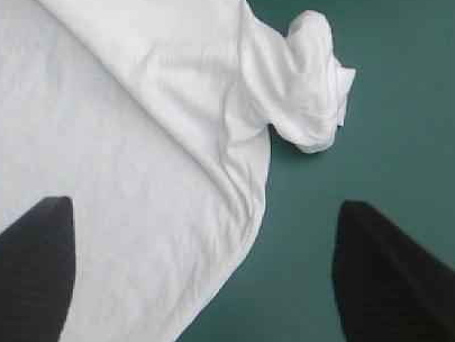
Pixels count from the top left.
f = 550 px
(1) Check whether the bunched sleeve at (312,90) lies right of the TCP. Reply YES or NO.
Solution: YES.
(2) How far is the bunched sleeve at (312,90) in front of your fingers, counting only the gripper's forward direction?
Solution: 27.9 centimetres.
(3) I need to center on the shirt at (11,51). Shift left or right?
Solution: Left.
